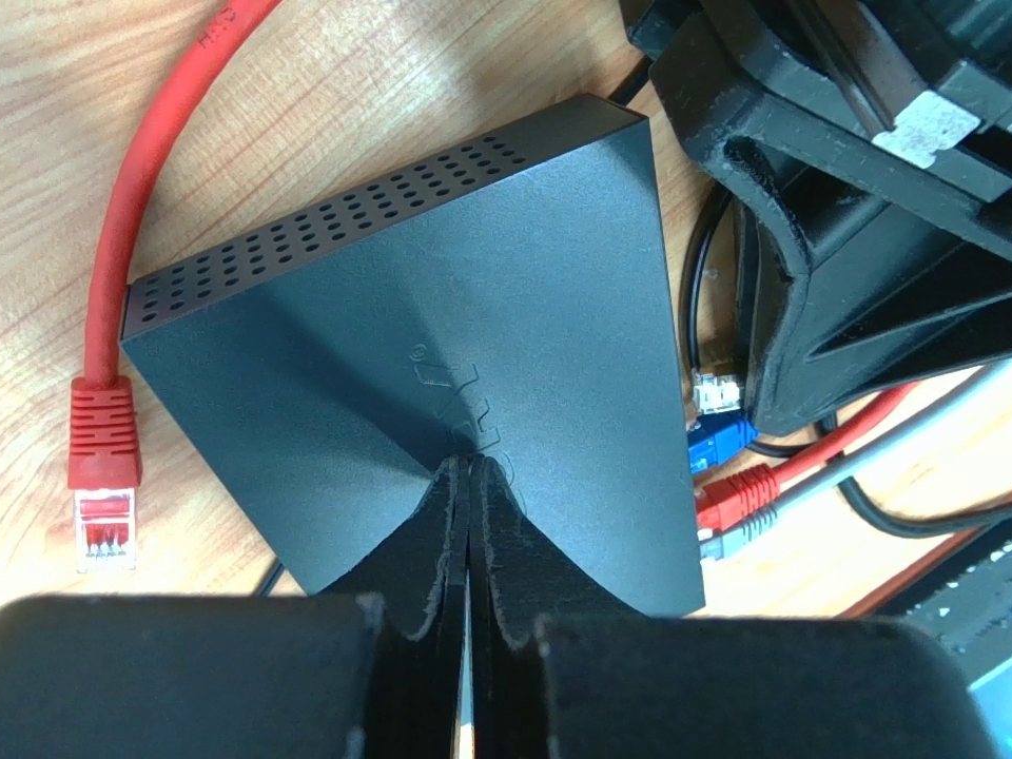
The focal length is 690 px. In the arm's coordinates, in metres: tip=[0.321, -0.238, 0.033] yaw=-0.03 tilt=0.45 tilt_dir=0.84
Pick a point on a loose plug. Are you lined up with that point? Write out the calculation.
Loose plug: at (103, 474)
Going straight down, the gripper lands at: (435, 406)
Gap right in the image ≈ -0.076 m
Gap up in the image ≈ 0.002 m
Image right, in the arm's axes = (cos(yaw), sin(yaw)) = (cos(-0.03), sin(-0.03)) = (1.000, -0.030)
Image up, in the arm's axes = (-sin(yaw), cos(yaw)) = (0.030, 1.000)
Move = gap right · image right + gap up · image up = -0.076 · (1.000, -0.030) + 0.002 · (0.030, 1.000) = (-0.076, 0.004) m
New position = tip + move = (0.321, -0.238) + (-0.076, 0.004) = (0.245, -0.234) m
Length of the move = √((-0.076)² + 0.004²) = 0.076 m
Lined up (within 0.02 m)? 0.076 ≥ 0.02, so no
